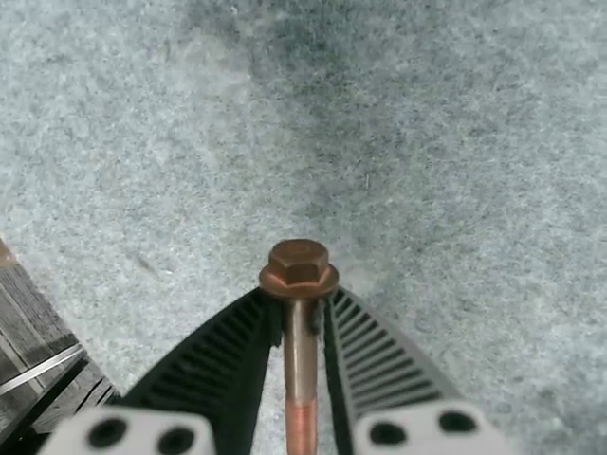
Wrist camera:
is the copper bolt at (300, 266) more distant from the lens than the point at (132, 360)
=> No
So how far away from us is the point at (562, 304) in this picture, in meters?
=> About 0.188 m
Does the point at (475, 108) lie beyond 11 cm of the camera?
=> Yes
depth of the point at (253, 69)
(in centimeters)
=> About 17.7 cm
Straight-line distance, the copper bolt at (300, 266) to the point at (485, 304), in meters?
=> About 0.112 m
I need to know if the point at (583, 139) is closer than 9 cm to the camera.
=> No
